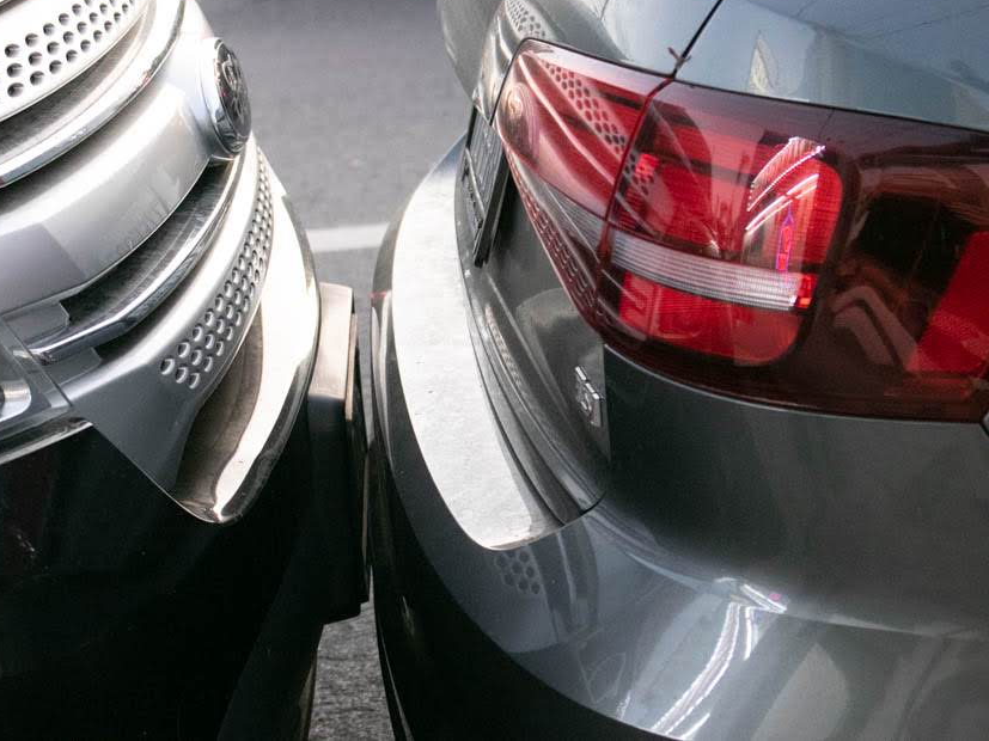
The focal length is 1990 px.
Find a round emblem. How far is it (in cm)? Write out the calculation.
Pixel: (226, 96)
Endpoints: (217, 38), (236, 153)
Size in pixels = sqrt((236 - 217)**2 + (153 - 38)**2) = 117 px
Actual size ~ 8.3 cm
Depth = focal length * actual size / size in pixels = 1990 * 8.3 / 117 = 141.2 cm
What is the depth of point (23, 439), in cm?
114.3
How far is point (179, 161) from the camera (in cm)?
133.8
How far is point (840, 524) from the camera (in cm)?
106.6
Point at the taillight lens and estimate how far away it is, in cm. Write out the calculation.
Pixel: (569, 151)
Endpoints: (565, 50), (584, 316)
Size in pixels = sqrt((584 - 565)**2 + (316 - 50)**2) = 267 px
Actual size ~ 15.4 cm
Depth = focal length * actual size / size in pixels = 1990 * 15.4 / 267 = 114.8 cm
